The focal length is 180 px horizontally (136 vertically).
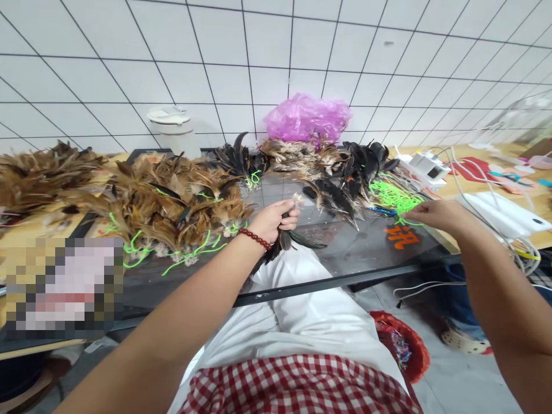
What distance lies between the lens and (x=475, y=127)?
676 millimetres

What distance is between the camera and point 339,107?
0.523 meters

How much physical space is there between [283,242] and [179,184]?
0.275 metres

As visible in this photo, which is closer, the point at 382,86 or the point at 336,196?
the point at 336,196

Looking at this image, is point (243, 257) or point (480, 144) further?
point (480, 144)

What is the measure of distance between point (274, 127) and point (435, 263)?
55.7 centimetres

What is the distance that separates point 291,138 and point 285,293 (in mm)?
487

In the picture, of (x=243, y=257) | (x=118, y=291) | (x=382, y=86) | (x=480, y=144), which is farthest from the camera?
(x=480, y=144)

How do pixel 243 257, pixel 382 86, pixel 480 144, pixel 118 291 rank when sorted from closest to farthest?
pixel 243 257, pixel 118 291, pixel 382 86, pixel 480 144

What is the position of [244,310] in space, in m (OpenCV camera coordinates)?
(-0.072, 0.326, 0.436)

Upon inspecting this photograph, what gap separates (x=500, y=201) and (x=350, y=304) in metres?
0.485

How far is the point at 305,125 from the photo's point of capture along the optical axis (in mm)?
562

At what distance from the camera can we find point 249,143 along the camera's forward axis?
0.628 meters

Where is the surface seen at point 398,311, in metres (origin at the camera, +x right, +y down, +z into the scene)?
(0.664, 0.752, 0.908)

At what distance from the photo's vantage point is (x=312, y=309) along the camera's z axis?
360 millimetres

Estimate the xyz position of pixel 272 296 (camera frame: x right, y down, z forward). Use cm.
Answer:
(-0.4, 18.2, 27.7)

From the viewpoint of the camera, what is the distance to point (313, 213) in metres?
1.154

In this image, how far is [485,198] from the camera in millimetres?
396

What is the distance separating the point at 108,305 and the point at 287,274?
325 mm

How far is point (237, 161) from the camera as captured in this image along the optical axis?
495 millimetres

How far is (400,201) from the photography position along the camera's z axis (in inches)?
16.89

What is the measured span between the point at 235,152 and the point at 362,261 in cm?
109.5
